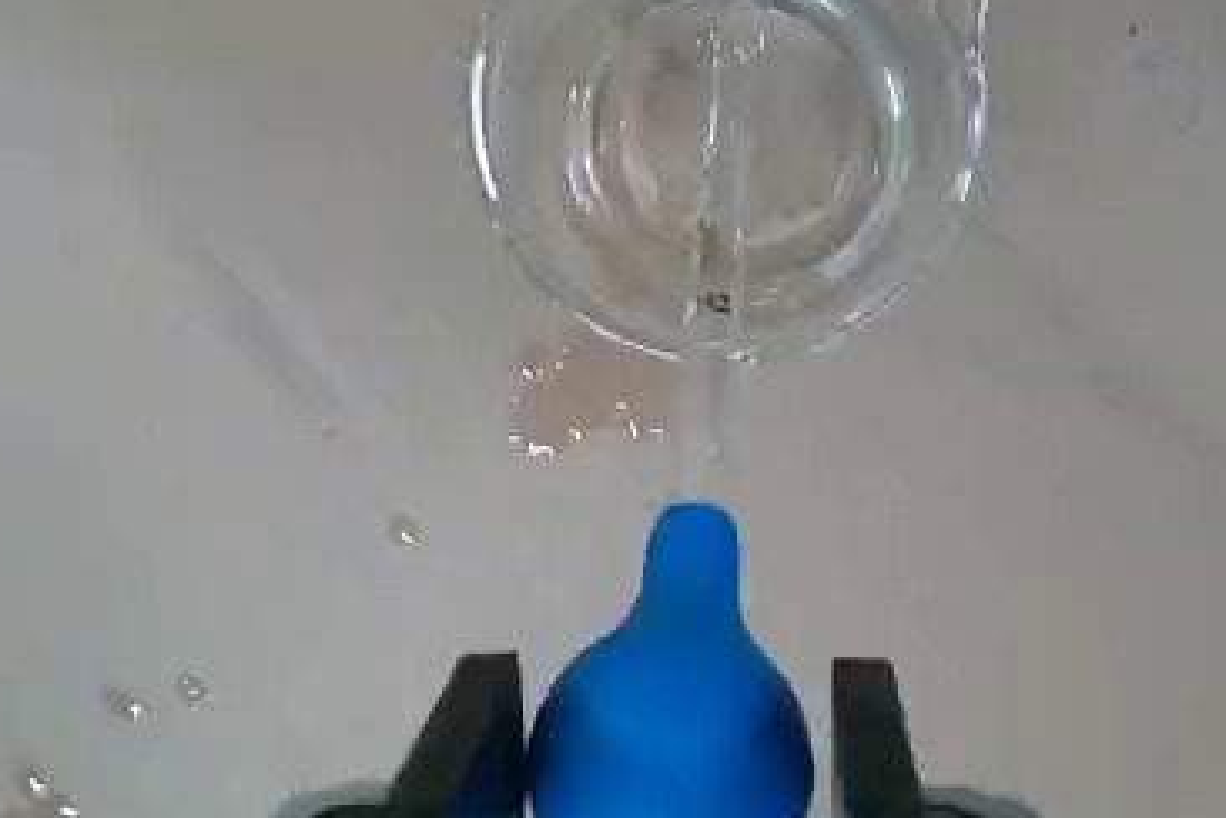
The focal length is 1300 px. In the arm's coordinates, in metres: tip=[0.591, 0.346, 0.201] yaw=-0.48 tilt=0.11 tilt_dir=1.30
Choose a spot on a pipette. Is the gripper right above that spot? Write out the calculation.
Pipette: at (674, 709)
Going straight down, the gripper lands at: (683, 715)
Gap right in the picture ≈ 0.000 m
Gap up in the picture ≈ 0.002 m
Picture right, in the arm's axes = (cos(yaw), sin(yaw)) = (cos(-0.48), sin(-0.48)) = (0.887, -0.462)
Picture up, in the arm's axes = (-sin(yaw), cos(yaw)) = (0.462, 0.887)
Move = gap right · picture right + gap up · picture up = 0.000 · (0.887, -0.462) + 0.002 · (0.462, 0.887) = (0.001, 0.002) m
Target = tip + move = (0.591, 0.346) + (0.001, 0.002) = (0.592, 0.348) m
Distance to move = √(0.001² + 0.002²) = 0.002 m
Lined up (within 0.02 m)? 0.002 < 0.02, so yes
